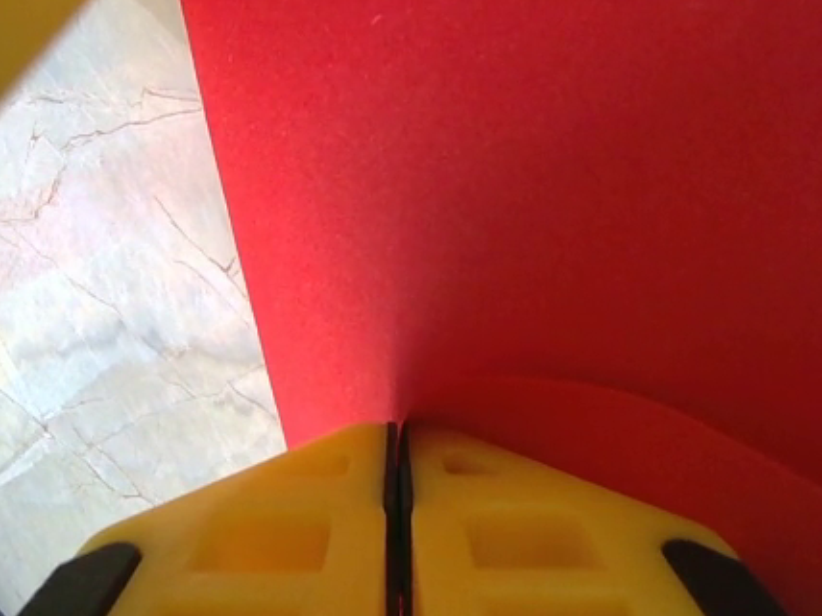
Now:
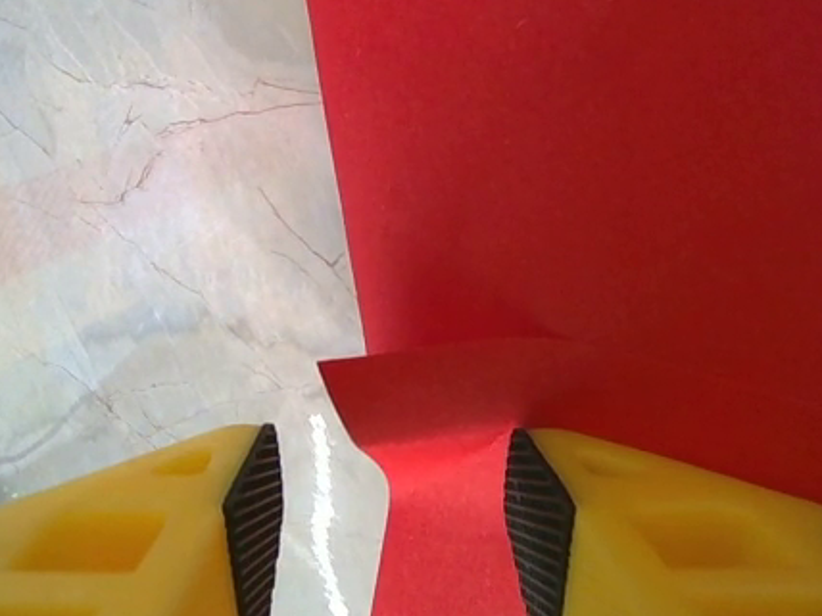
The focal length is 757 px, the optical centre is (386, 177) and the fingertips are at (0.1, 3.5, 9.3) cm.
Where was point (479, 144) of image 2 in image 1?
[344, 144]
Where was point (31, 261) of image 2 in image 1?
out of view
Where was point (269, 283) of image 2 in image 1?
[173, 291]
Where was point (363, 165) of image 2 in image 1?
[244, 171]
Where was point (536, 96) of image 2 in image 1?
[394, 92]
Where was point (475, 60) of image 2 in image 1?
[336, 59]
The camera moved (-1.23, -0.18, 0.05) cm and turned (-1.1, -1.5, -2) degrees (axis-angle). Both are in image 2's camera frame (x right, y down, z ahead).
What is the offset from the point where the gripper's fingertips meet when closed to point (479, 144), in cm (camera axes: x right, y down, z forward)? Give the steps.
In image 1: (344, 144)
Lens distortion: small
With the camera's turn undone = (344, 144) rotated by (1.1, 1.5, 2) degrees = (365, 128)
Shift in x = 365 - 479 = -114 px
Pixels from centre = 365 - 386 = -21 px
Depth = (focal length * move right - pixels from centre * move ahead) / shift = (757 * (-1.23) - (-21) * 0.05) / (-114) = (-931.11 - (-1.05)) / (-114) = -930.06 / (-114) = 8.2 cm
Right of the camera = (x - centre x) * depth / focal length = (479 - 386) * 8.2 / 757 = 1.0 cm
Down from the camera = (y - centre y) * depth / focal length = (144 - 177) * 8.2 / 757 = -0.4 cm
From the fingertips = (right, down, depth) - fingertips = (1.0, -0.4, 8.2) - (0.1, 3.5, 9.3) = (0.9, -3.9, -1.1) cm
Between the fingers? no
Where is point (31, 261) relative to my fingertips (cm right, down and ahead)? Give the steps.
In image 1: out of view, so can't triangulate
Estimated depth ~ 18.7 cm
Right of the camera = (x - centre x) * depth / focal length = (31 - 386) * 18.7 / 757 = -8.8 cm
Down from the camera = (y - centre y) * depth / focal length = (261 - 177) * 18.7 / 757 = 2.1 cm
From the fingertips = (right, down, depth) - fingertips = (-8.8, 2.1, 18.7) - (0.1, 3.5, 9.3) = (-8.9, -1.4, 9.4) cm
Between the fingers? no
